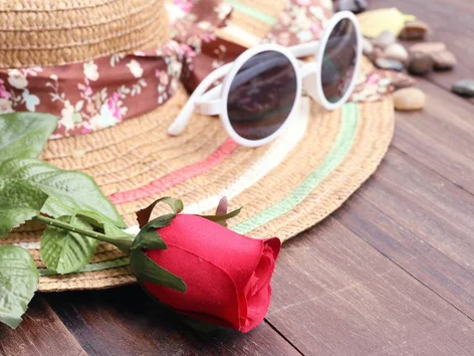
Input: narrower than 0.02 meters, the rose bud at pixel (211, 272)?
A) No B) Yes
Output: A) No
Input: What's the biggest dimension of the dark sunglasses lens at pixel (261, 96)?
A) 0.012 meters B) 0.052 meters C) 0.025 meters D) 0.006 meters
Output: B) 0.052 meters
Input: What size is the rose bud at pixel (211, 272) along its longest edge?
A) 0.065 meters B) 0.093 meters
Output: A) 0.065 meters
